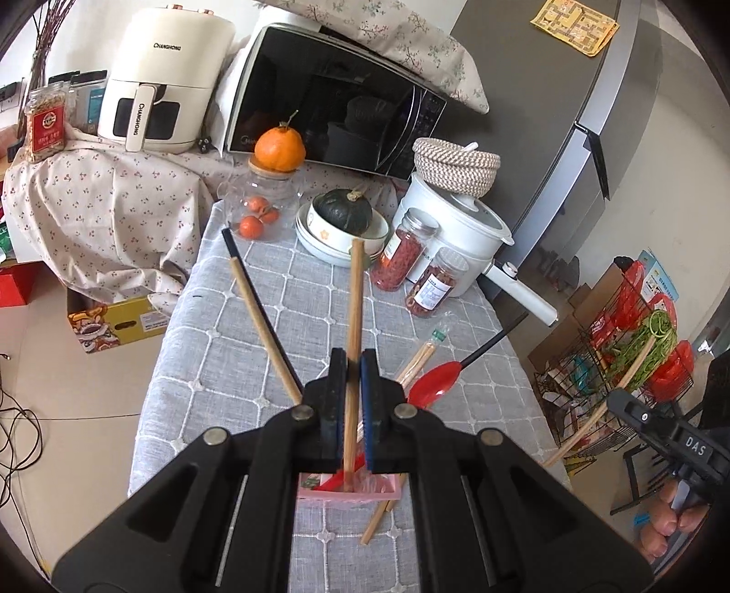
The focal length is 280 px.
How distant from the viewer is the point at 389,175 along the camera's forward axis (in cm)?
63.1

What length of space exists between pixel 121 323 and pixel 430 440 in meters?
0.653

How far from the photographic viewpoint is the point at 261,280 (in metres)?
0.392

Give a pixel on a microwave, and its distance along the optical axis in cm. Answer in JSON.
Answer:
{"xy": [338, 105], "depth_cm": 45.1}

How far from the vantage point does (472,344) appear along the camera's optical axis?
18.67 inches

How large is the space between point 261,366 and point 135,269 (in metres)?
0.385

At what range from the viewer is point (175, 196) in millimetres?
406

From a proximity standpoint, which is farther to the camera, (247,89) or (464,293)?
(464,293)

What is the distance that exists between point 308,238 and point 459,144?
1.866ft

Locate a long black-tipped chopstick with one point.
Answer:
[262, 315]

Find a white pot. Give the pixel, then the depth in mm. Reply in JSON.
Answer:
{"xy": [456, 224], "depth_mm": 434}

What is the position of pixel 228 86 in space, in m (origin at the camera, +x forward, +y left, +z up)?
(0.379, 0.227, 0.365)

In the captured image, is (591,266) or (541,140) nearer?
(541,140)

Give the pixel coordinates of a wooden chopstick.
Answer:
[353,309]

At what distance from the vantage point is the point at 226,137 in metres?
0.406

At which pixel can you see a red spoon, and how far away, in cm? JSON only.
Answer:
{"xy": [432, 383], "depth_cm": 17.5}

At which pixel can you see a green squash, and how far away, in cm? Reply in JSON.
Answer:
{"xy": [345, 217], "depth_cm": 45.6}

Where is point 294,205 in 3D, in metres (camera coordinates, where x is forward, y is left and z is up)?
(0.497, 0.108, 0.151)

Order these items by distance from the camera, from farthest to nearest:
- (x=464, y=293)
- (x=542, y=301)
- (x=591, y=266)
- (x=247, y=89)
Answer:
(x=591, y=266) > (x=464, y=293) > (x=542, y=301) > (x=247, y=89)

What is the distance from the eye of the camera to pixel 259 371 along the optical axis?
290mm

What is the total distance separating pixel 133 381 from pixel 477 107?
0.989 m

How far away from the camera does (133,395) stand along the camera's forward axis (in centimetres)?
42.8

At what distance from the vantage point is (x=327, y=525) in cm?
18.7
